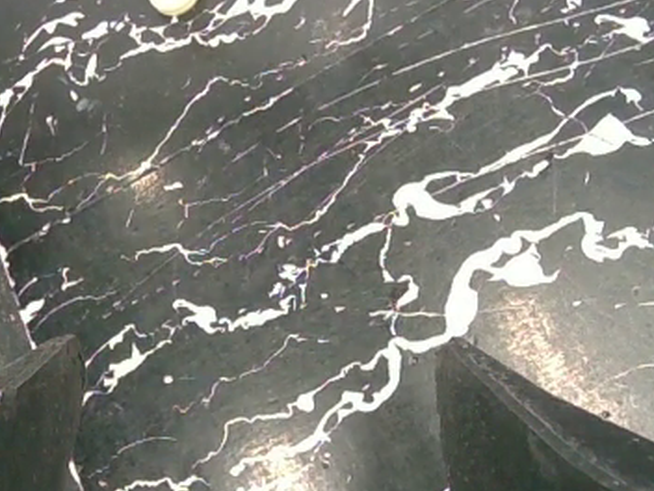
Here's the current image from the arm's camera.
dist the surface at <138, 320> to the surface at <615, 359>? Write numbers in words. Nineteen centimetres
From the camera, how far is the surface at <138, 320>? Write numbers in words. Thirty-one centimetres
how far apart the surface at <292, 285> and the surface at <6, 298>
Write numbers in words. Fourteen centimetres
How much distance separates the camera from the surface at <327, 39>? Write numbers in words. Thirty-three centimetres
